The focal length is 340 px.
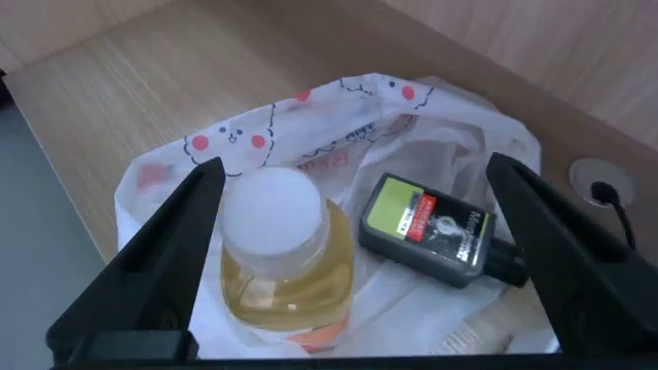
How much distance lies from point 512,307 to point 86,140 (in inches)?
17.52

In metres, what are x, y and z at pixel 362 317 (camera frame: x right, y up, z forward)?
(0.024, -0.095, 0.237)

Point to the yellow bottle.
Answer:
[279, 247]

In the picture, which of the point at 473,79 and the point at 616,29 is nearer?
the point at 616,29

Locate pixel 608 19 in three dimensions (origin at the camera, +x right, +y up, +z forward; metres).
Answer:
(0.261, 0.155, 0.310)

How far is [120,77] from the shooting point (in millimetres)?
414

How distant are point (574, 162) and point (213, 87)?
0.404 meters

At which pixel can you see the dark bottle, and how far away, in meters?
(437, 231), 0.255 meters

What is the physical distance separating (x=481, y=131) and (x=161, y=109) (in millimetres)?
344

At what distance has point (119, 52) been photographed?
0.440 metres

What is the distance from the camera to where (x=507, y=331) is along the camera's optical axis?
252 millimetres

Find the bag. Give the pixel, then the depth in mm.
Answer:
(308, 113), 291 mm

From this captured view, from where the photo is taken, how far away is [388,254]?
0.268 meters

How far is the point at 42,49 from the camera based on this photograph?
434 mm

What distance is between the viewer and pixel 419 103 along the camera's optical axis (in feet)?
0.970

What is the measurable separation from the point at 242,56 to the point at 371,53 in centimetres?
16.8

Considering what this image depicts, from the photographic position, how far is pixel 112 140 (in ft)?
1.180

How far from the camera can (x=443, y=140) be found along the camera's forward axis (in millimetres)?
325

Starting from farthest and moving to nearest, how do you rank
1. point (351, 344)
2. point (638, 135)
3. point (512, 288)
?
point (638, 135)
point (512, 288)
point (351, 344)

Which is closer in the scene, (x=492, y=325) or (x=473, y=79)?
(x=492, y=325)
